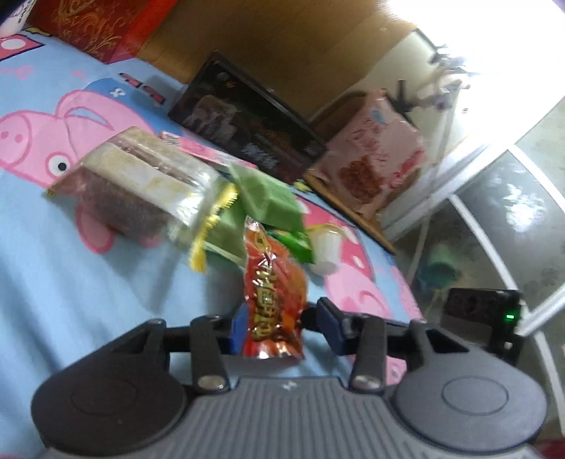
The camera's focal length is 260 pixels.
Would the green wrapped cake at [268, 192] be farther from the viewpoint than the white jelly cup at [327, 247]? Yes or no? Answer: No
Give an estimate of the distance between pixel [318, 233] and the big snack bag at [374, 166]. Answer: ~298mm
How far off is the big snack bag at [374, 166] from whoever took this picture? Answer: ~494mm
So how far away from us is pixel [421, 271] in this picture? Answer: ~685mm
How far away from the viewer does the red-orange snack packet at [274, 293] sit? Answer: ~146mm
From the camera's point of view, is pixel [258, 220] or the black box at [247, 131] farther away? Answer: The black box at [247, 131]
